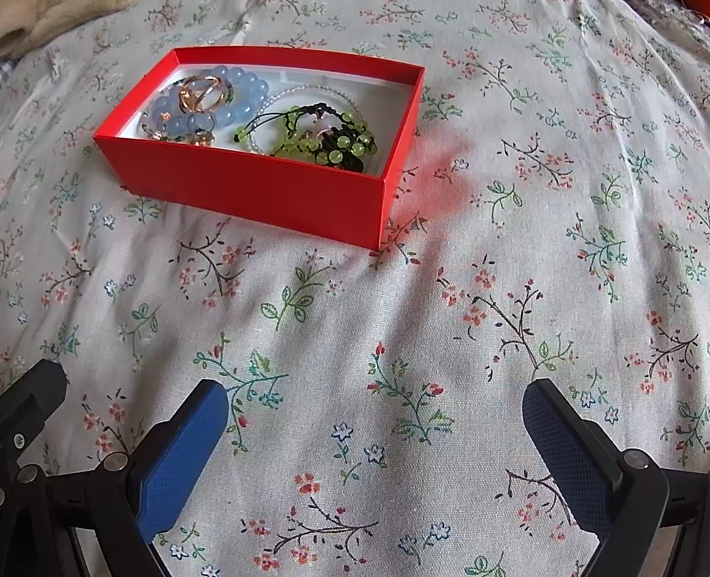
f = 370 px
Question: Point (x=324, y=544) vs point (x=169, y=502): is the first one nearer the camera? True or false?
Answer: False.

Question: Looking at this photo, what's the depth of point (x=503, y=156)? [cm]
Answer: Approximately 21.3 centimeters.

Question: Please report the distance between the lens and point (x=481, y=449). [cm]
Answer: Approximately 14.8 centimeters.

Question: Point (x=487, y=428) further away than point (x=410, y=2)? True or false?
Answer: False.

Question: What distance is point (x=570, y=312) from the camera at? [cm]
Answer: Approximately 17.1 centimeters.

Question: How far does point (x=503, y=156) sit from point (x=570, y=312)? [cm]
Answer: Approximately 11.0 centimeters.

